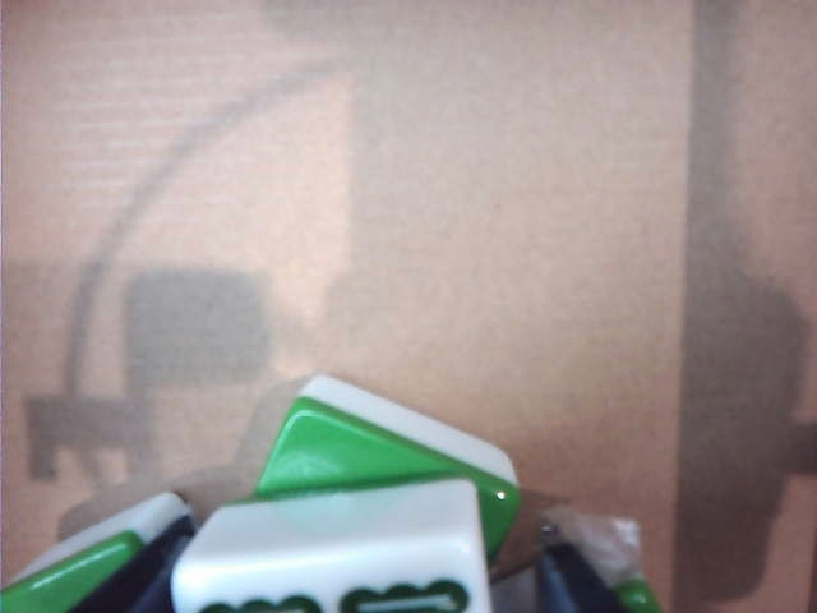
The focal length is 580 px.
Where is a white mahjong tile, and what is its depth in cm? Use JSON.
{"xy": [335, 551], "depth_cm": 7.8}
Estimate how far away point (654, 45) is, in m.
0.108
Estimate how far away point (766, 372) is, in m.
0.116
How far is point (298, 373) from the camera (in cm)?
12.0
